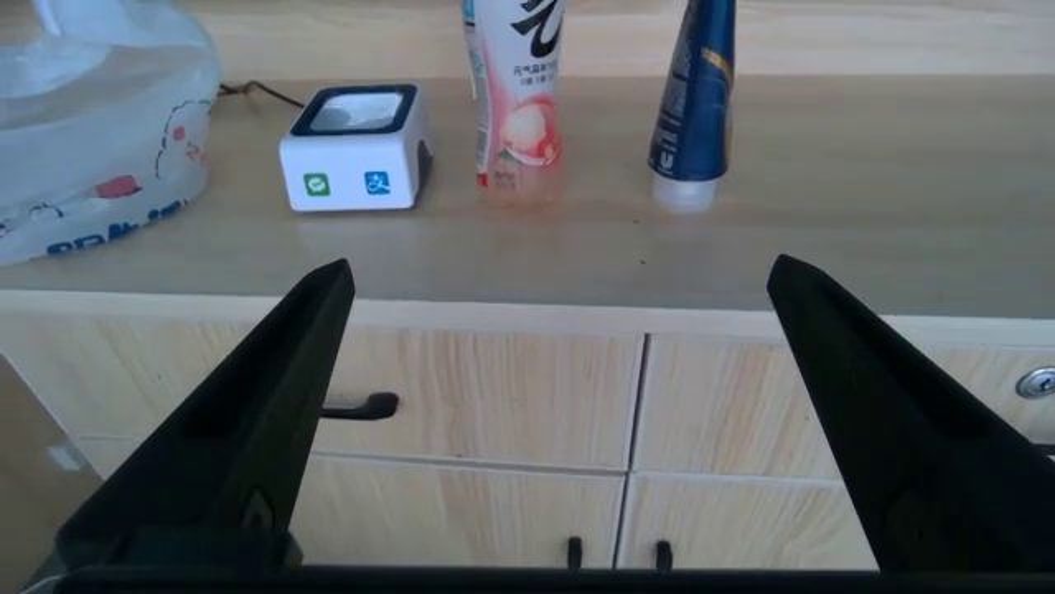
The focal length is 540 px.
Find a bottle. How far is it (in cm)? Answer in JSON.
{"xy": [694, 122], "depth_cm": 34.5}
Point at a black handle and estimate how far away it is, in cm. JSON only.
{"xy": [379, 406], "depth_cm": 35.4}
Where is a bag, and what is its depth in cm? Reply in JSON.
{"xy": [111, 83], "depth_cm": 40.7}
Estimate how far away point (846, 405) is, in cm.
9.3
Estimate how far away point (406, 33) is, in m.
0.715
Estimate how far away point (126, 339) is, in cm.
35.1
